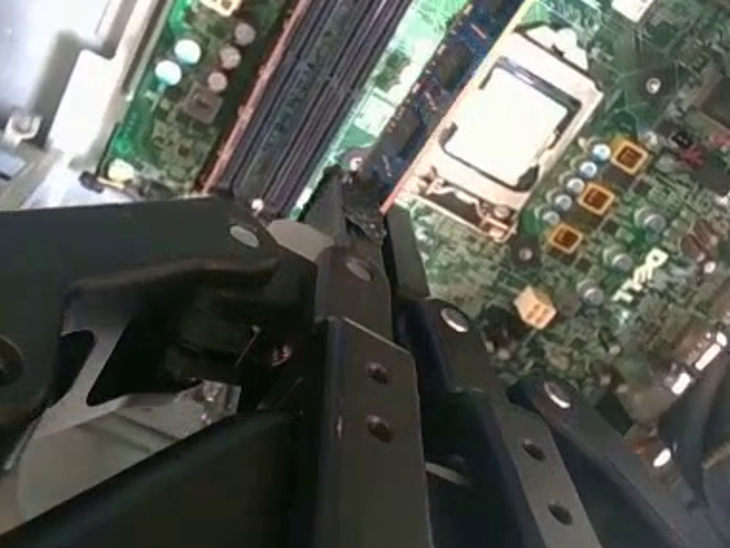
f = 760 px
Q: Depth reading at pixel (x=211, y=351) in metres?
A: 0.110 meters
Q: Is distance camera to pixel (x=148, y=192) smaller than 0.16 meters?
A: nope
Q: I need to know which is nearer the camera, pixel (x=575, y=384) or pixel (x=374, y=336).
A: pixel (x=374, y=336)
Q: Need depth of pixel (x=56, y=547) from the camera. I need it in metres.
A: 0.060 meters
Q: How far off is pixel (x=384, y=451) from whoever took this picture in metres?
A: 0.080 meters
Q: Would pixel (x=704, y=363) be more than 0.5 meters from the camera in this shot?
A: nope
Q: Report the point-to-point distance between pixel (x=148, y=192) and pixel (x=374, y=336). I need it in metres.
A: 0.190 meters
